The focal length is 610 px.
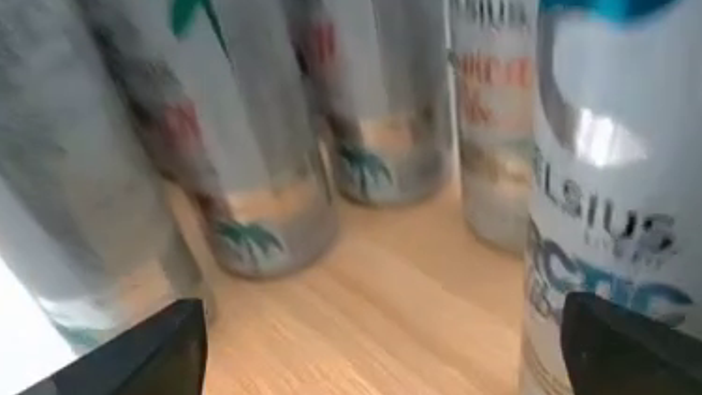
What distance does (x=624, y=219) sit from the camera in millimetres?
105

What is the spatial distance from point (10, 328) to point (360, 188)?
362mm

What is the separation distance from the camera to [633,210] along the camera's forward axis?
0.102 metres

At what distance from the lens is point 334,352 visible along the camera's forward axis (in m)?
0.217

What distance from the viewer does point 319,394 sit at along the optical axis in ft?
0.669

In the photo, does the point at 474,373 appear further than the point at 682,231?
Yes

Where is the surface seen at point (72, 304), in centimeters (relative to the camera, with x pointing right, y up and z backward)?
(-9.1, -3.5, -19.0)

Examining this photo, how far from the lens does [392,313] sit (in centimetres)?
22.7

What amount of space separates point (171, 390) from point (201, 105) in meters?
0.126

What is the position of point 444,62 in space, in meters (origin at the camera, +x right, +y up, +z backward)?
(0.037, 0.053, -0.244)

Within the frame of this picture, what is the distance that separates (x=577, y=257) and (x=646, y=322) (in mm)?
27

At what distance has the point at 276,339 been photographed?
0.739 ft

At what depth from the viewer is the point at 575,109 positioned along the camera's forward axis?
3.95 inches

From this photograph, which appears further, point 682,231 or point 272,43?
point 272,43

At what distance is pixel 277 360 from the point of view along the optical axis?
217 mm

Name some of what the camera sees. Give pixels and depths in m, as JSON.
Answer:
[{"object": "can", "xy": [646, 158], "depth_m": 0.096}]

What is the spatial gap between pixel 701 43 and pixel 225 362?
0.185 meters

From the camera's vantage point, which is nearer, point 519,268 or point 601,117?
point 601,117
